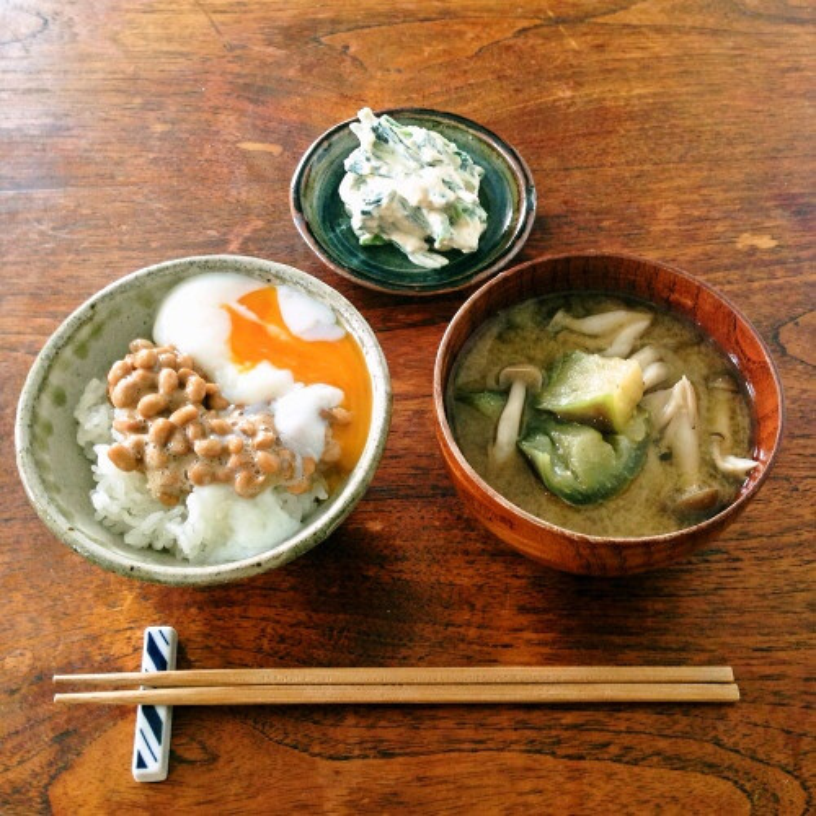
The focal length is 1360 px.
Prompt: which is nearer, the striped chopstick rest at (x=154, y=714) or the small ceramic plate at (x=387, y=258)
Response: The striped chopstick rest

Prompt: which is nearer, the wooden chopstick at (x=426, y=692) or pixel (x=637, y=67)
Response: The wooden chopstick at (x=426, y=692)

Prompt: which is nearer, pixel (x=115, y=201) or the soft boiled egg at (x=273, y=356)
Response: The soft boiled egg at (x=273, y=356)

